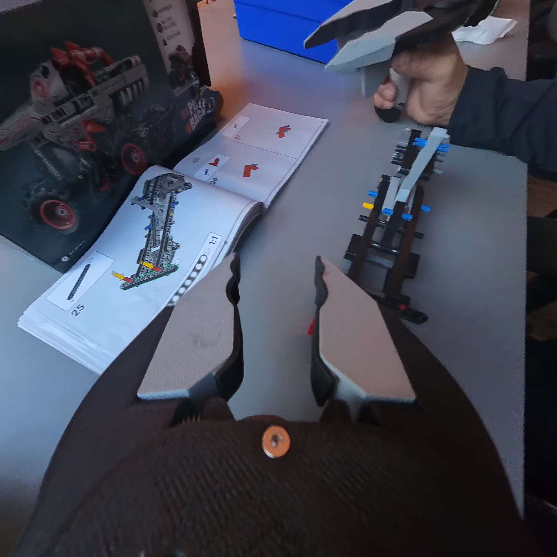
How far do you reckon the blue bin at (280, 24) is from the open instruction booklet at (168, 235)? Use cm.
48.7 centimeters.
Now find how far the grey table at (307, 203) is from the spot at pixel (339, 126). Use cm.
16.1 centimeters.
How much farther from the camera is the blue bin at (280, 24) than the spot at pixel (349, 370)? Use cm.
35.8 centimeters.
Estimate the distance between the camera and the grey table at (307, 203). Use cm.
25.5 centimeters.
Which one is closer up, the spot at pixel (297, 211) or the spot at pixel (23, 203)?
The spot at pixel (23, 203).
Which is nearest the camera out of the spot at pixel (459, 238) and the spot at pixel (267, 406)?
The spot at pixel (267, 406).
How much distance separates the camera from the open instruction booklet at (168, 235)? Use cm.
21.3 centimeters.
